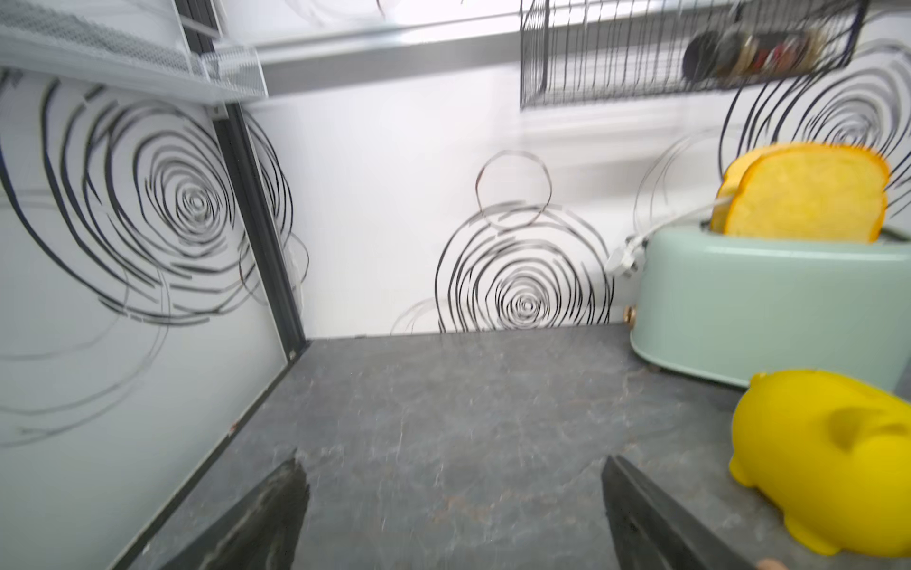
The yellow pig at (828, 459), relative to the gripper: left side or right side? Use a full sentence. From the hand's current position, the yellow pig at (828, 459) is to the right.
How far is the yellow pig at (828, 459) from where the picture was taken (millimetres)? Use a full sentence. Looking through the camera, the yellow pig at (828, 459) is about 204 mm away.
